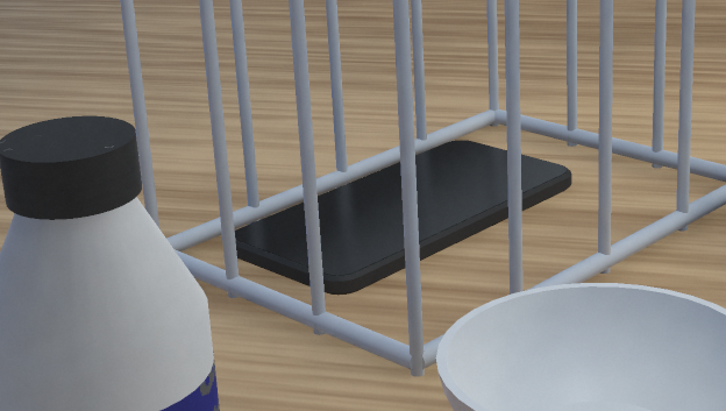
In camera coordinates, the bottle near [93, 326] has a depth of 31.3 cm.
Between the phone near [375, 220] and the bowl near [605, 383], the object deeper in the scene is the phone.
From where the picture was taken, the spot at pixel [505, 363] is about 47.2 cm away.
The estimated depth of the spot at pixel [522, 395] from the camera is 47.0 cm.
